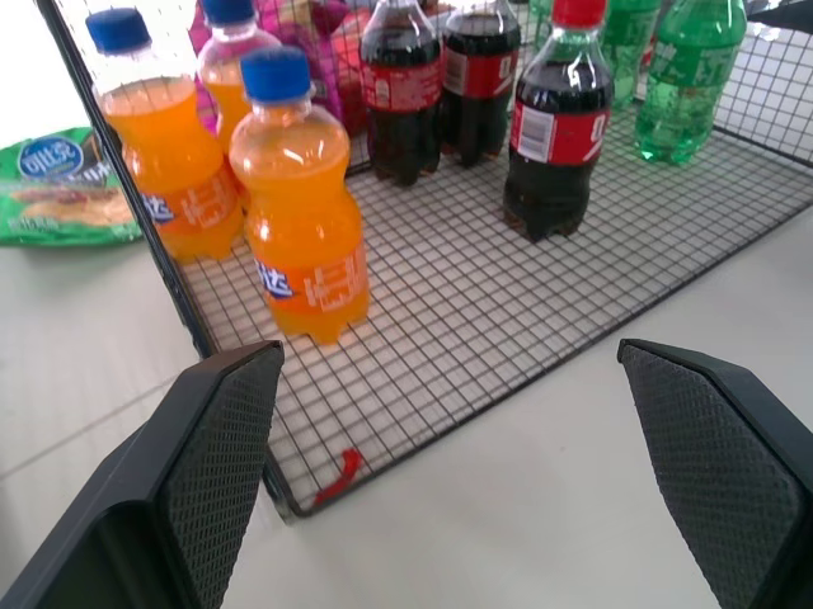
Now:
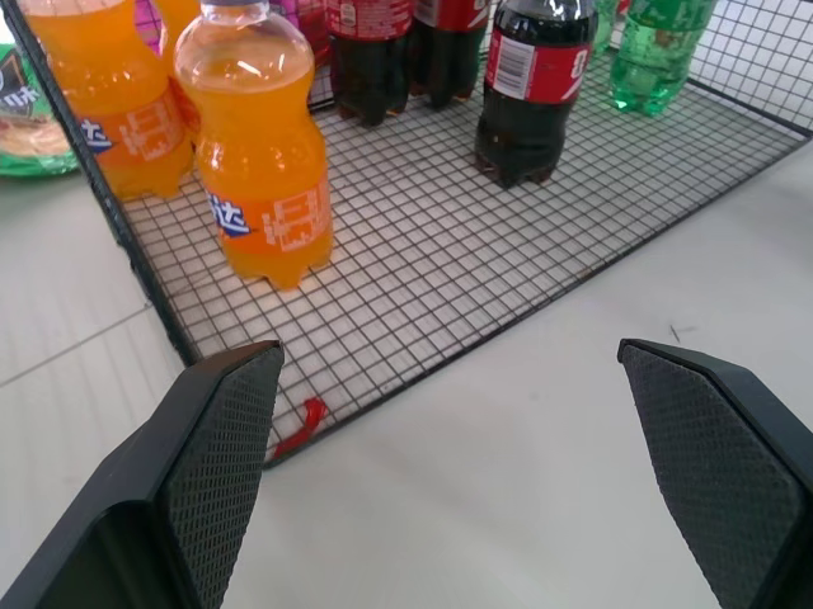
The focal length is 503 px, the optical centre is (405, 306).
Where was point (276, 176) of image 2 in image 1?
[316, 246]
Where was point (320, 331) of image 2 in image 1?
[358, 385]
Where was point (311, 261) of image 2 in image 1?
[350, 318]
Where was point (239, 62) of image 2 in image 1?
[285, 151]
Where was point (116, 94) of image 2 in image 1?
[178, 173]
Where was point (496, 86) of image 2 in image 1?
[520, 150]
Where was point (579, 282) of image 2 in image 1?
[606, 333]
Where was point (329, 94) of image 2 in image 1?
[366, 157]
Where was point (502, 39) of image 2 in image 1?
[523, 109]
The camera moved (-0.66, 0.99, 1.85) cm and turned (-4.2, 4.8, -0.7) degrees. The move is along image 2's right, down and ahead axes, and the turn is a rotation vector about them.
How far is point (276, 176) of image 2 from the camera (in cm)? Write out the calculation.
Match in image 1: (316, 246)
Lens distortion: small
Corrected for the turn = (316, 246) rotated by (4.2, -4.8, 0.7) degrees = (271, 205)
Disparity in y = 205 - 176 = 29 px
Pixels from centre = 205 - 306 = -101 px
Depth = (focal length * move down - pixels from centre * move ahead) / disparity = (503 * 0.99 - (-101) * 1.85) / 29 = (497.97 - (-186.85)) / 29 = 684.82 / 29 = 23.6 cm
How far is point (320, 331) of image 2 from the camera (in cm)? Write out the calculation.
Match in image 1: (358, 385)
Lens distortion: small
Corrected for the turn = (358, 385) rotated by (4.2, -4.8, 0.7) degrees = (315, 347)
Disparity in y = 347 - 331 = 16 px
Pixels from centre = 347 - 306 = 41 px
Depth = (focal length * move down - pixels from centre * move ahead) / disparity = (503 * 0.99 - 41 * 1.85) / 16 = (497.97 - 75.85) / 16 = 422.12 / 16 = 26.4 cm
